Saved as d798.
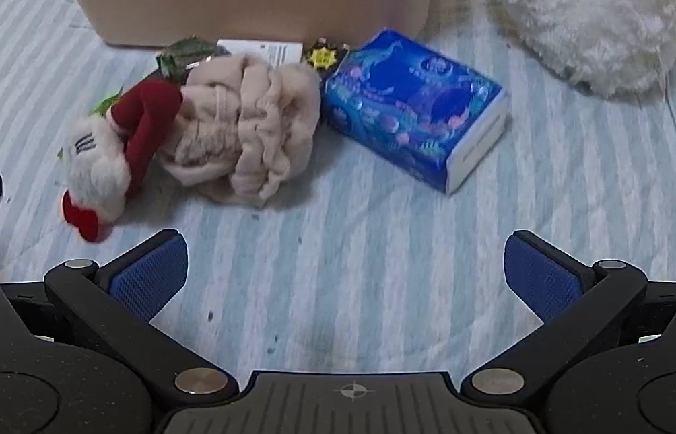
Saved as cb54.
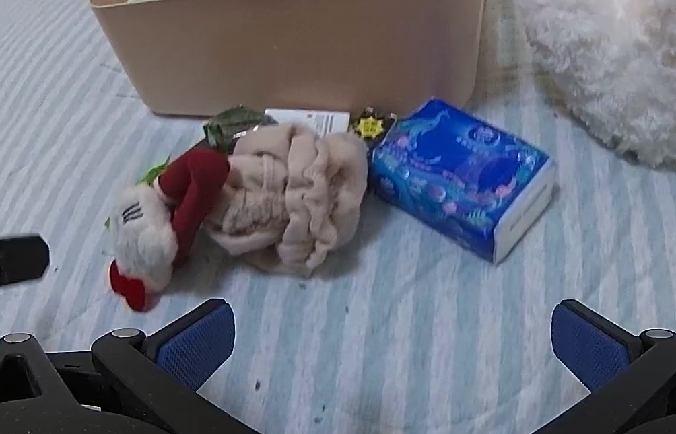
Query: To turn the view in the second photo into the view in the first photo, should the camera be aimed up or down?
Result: Down.
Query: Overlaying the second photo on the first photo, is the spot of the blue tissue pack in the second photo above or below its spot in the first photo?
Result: Below.
